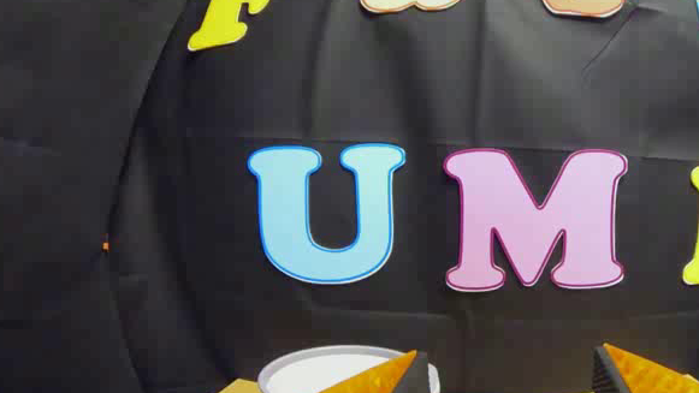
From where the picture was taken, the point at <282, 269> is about 31.2 in away.
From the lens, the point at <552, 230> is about 25.5 in away.
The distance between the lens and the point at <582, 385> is 24.6 in.
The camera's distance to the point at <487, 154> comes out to 27.0 in.
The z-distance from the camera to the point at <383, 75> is 29.3 in.
